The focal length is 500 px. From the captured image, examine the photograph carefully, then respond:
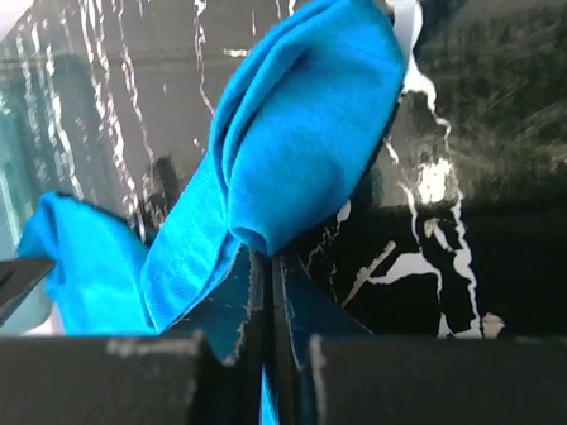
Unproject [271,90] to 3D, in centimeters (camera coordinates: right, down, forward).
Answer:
(-0.3, -3.0, 11.9)

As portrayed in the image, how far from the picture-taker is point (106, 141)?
284 mm

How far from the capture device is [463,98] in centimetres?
9.1

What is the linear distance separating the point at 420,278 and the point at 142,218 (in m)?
0.19

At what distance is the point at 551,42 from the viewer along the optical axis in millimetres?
76

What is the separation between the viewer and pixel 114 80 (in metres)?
0.25

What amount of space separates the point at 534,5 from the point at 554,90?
1.4 centimetres

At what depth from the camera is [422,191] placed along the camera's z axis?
0.10 metres

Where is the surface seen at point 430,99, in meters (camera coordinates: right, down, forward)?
(0.029, -0.022, 0.097)

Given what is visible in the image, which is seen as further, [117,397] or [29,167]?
[29,167]

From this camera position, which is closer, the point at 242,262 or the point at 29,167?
the point at 242,262

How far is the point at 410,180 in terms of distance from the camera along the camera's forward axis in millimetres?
106

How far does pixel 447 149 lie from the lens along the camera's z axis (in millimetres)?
96

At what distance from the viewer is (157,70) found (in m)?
0.20

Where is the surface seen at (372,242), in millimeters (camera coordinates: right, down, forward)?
(22, 7, 121)

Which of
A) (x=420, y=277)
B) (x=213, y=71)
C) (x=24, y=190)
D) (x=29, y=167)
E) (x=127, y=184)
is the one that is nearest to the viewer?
(x=420, y=277)

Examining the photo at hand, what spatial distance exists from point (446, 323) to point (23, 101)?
508mm

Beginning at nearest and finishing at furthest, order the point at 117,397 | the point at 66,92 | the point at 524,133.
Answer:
the point at 117,397 → the point at 524,133 → the point at 66,92

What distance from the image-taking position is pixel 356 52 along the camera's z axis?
0.340 ft

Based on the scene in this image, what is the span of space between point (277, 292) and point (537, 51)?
6.3 cm

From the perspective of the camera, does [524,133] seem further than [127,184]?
No

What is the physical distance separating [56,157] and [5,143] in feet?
0.95

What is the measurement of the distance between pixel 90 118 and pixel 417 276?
0.825 ft
